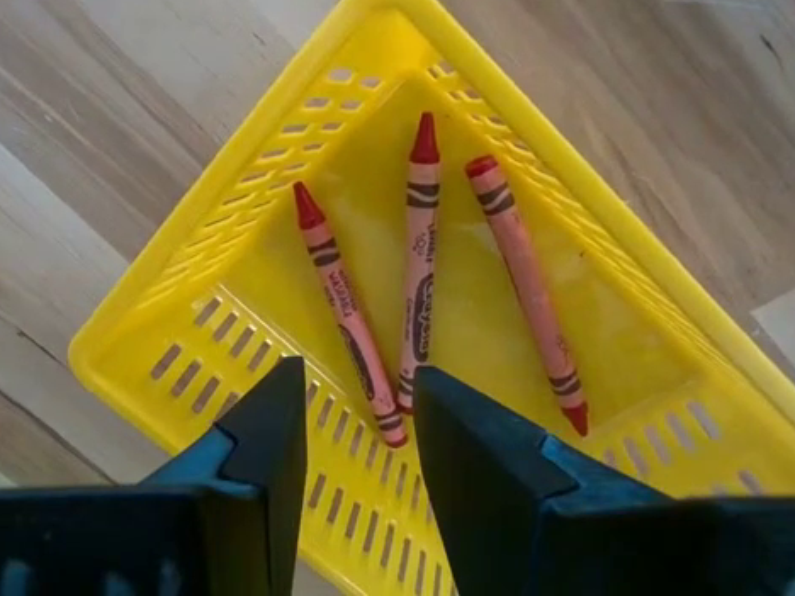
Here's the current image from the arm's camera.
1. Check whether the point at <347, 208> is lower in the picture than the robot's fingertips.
no
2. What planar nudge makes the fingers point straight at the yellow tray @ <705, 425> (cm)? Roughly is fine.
right: 10 centimeters and down: 3 centimeters
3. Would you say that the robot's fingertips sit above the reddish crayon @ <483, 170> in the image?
no
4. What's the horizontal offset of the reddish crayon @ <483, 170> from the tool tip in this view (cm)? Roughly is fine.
right: 3 centimeters
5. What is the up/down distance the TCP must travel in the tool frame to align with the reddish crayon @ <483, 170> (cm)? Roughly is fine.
up: 3 centimeters
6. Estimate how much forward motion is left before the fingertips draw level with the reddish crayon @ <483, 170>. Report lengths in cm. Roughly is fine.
5 centimeters
